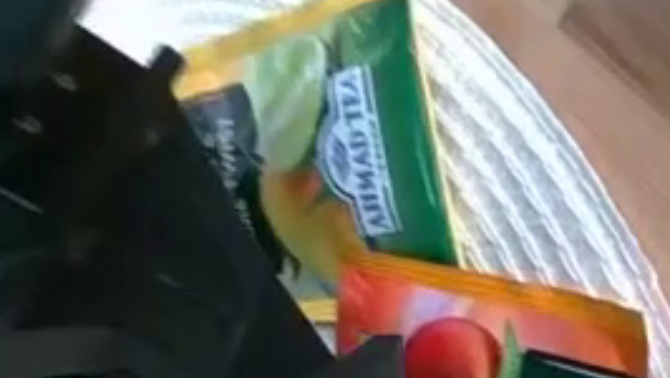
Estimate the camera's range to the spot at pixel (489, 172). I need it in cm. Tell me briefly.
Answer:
The camera is separated from the spot at pixel (489, 172) by 14.7 cm.
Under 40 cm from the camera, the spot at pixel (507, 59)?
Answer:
yep
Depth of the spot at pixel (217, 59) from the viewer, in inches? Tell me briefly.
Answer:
The spot at pixel (217, 59) sits 8.5 in from the camera.
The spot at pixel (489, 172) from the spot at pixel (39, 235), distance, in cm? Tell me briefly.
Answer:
The spot at pixel (489, 172) and the spot at pixel (39, 235) are 7.3 cm apart.
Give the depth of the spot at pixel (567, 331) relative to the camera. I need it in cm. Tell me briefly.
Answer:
The range from the camera to the spot at pixel (567, 331) is 13.1 cm.
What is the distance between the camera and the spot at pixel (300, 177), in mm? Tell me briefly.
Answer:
The depth of the spot at pixel (300, 177) is 186 mm.
